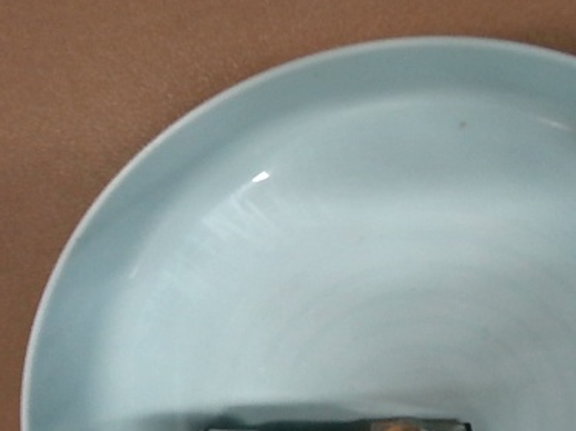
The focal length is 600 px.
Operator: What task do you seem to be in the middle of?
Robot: It may be picking up or placing the dark object at the plate, but this one photo doesn't make it certain.
Operator: Which object has the greater depth, the point at (145, 2) or the point at (267, 74)?
Robot: The point at (145, 2)
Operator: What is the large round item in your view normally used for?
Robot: Holding or serving food.
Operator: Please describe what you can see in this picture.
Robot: A shiny pale blue plate with a raised rim sits on a brown surface, with part of a dark object with an orange-brown patch showing at the bottom edge.
Operator: What's the as-the-crow-flies distance from the point at (173, 190) to the point at (498, 159)?
Robot: ~7.1 cm
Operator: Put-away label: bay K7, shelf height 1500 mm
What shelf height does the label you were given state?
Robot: The label gives a shelf height of 1500 mm.
Operator: What is the direct line distance between the point at (46, 344) and the pale blue plate located at (447, 270)?
Robot: ~9.1 cm
Operator: Camera distance of the pale blue plate located at (447, 270)?
Robot: ~13.5 cm
